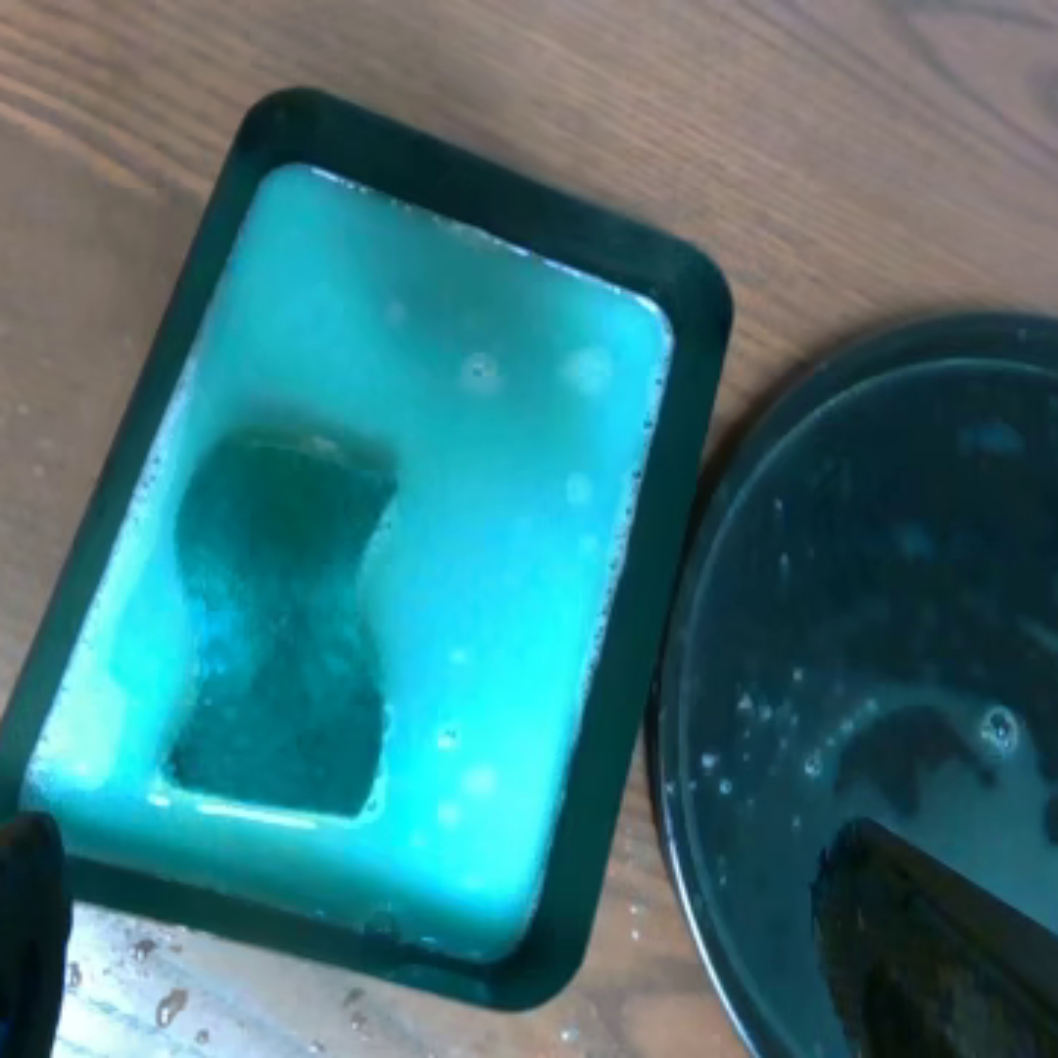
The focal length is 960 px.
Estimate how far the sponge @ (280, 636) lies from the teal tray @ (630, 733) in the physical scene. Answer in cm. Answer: 13
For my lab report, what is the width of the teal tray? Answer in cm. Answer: 20
